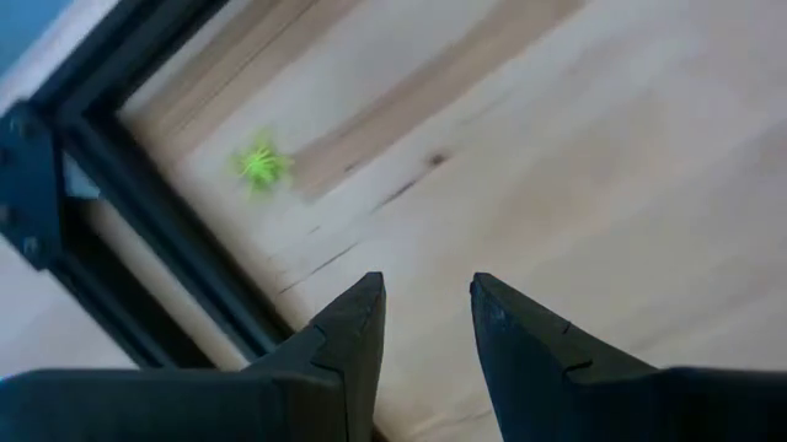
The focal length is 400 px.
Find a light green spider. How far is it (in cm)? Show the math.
Pixel: (261, 165)
Edge pixels: (249, 149), (276, 182)
Apparent size = √((276 − 249)² + (182 − 149)²) = 43 px
True size ≈ 2.0 cm
Distance from the camera = focal length × true size ÷ apparent size = 400 × 2.0 ÷ 43 = 18.6 cm
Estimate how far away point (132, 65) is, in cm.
16.9
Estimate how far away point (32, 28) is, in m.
0.18
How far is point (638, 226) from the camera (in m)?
0.18
